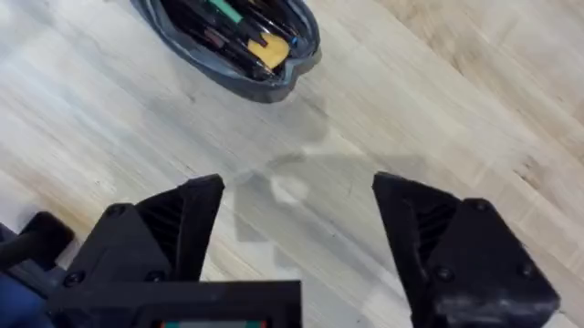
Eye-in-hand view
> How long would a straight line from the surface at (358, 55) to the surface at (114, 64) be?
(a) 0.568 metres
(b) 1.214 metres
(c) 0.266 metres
c
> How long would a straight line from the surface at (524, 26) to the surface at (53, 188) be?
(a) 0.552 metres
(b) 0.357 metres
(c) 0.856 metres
a
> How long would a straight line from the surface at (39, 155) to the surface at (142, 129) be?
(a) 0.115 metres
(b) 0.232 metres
a
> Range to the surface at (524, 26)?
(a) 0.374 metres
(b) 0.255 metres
a
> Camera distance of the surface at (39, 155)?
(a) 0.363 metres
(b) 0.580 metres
a
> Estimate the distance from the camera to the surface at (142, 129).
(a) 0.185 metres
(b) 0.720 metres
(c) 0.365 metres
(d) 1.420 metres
c
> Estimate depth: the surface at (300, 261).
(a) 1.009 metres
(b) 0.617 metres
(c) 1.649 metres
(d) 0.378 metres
d
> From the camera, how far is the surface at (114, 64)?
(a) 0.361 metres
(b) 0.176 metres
a
